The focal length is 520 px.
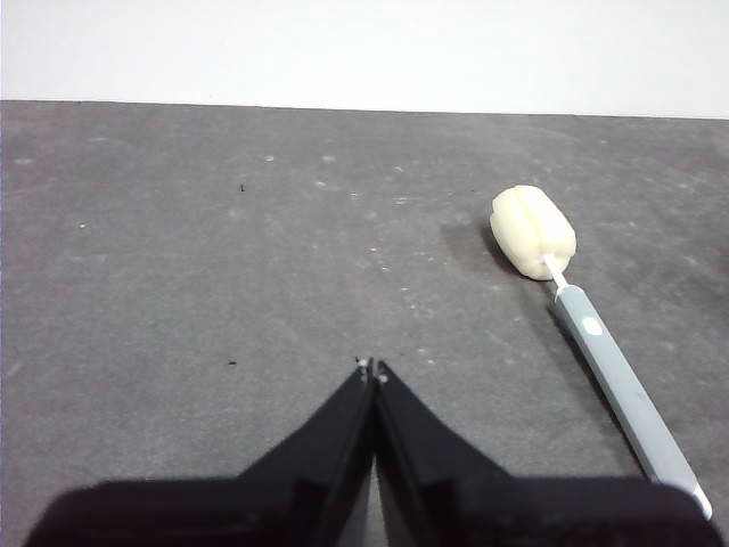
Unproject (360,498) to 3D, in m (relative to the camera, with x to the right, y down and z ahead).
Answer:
(-0.003, 0.047, 0.108)

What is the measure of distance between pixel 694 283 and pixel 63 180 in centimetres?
56.0

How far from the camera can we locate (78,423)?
25.7 centimetres

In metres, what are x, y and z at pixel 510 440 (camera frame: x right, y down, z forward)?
(0.071, 0.086, 0.269)

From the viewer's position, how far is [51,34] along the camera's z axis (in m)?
0.634

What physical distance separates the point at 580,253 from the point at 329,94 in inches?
17.32

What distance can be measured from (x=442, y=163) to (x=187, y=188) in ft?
0.932

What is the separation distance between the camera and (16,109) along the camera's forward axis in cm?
63.3

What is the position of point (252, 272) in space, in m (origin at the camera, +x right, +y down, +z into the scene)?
(-0.089, -0.001, 0.379)

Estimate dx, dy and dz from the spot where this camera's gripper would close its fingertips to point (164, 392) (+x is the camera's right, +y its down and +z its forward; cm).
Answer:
(-11.3, 3.4, 15.5)

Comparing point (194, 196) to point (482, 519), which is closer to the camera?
point (482, 519)

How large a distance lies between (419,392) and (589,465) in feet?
0.304

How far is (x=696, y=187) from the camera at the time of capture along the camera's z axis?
0.607 metres

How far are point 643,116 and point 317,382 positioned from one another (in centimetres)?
78.7

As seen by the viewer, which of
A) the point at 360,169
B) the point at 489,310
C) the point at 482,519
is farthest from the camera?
the point at 360,169

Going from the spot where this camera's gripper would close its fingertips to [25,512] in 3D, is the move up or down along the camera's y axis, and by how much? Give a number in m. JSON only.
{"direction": "down", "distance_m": 0.070}

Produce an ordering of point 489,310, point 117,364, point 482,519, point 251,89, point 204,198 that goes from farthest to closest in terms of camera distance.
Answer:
point 251,89
point 204,198
point 489,310
point 117,364
point 482,519

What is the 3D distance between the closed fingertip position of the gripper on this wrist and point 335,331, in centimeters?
21.1

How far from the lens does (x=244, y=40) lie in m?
0.675

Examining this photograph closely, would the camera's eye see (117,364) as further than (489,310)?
No

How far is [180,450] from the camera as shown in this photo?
9.78 inches

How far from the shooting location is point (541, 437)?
0.273 metres

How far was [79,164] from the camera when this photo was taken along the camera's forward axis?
51.4cm

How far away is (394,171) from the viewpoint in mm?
571

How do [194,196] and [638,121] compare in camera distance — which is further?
[638,121]

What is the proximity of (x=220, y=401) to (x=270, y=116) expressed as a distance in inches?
19.82

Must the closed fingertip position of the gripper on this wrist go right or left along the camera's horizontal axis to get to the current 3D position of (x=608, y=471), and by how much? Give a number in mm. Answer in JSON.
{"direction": "right", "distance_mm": 116}
